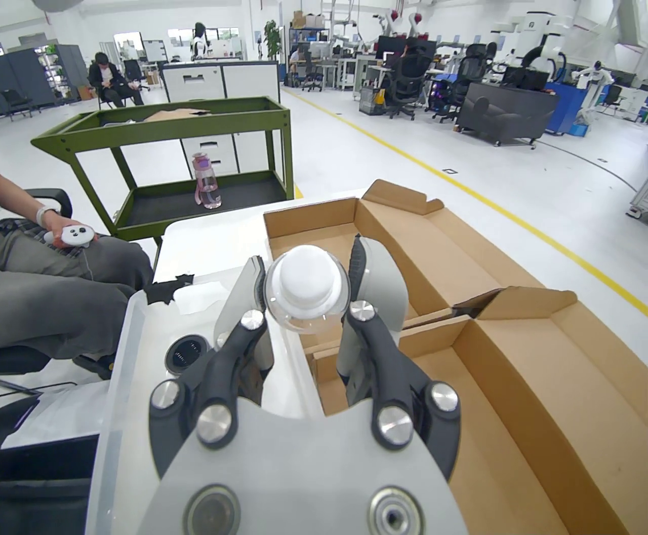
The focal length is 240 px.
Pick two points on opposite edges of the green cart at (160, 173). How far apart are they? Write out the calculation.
Physical size ≈ 65.9 cm
Endpoints: (79, 182), (291, 161)
Apparent size = √((291 - 79)² + (182 - 161)²) = 213 px
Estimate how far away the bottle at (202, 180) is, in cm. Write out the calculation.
Physical size ≈ 22.2 cm
Endpoints: (196, 153), (210, 208)
Apparent size = √((210 - 196)² + (208 - 153)²) = 57 px
Depth = focal length × physical size / apparent size = 240 × 22.2 / 57 = 93.5 cm
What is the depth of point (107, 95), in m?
3.95
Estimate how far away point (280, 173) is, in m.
1.27
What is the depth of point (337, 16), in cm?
509.3
